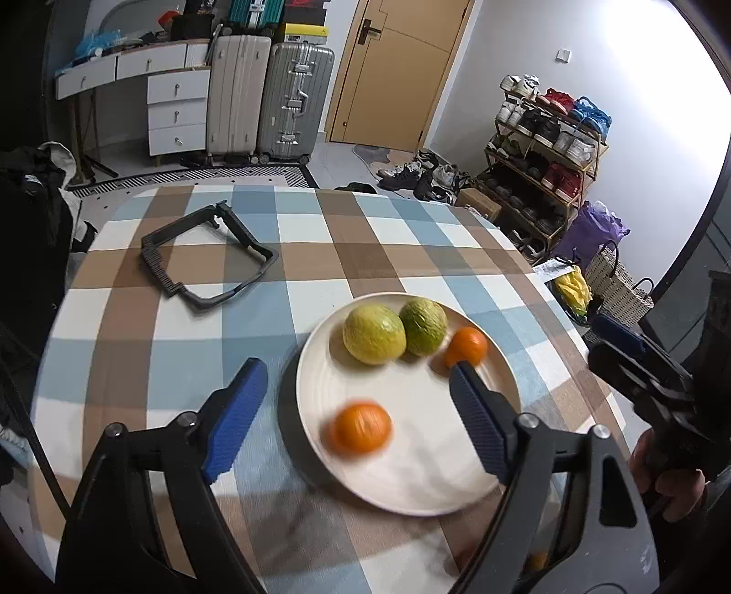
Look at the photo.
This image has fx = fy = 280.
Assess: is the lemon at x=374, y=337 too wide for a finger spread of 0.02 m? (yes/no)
yes

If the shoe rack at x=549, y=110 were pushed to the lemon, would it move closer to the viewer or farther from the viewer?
closer

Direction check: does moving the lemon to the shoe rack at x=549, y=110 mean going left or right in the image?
right

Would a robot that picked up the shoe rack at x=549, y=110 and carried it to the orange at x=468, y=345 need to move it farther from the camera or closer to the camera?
closer

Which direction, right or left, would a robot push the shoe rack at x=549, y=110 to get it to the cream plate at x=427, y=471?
left

